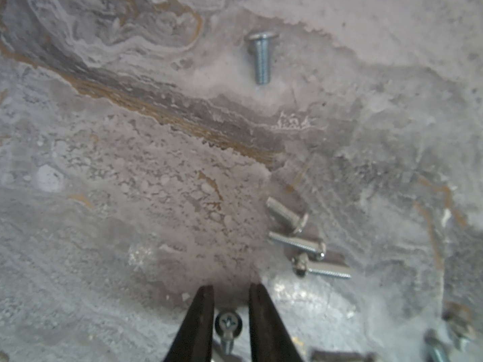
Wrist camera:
the screw seen at (258, 38) depth: 7.2 centimetres.
Image up/down needed from the gripper's centerline for the screw seen at (258, 38): Up.
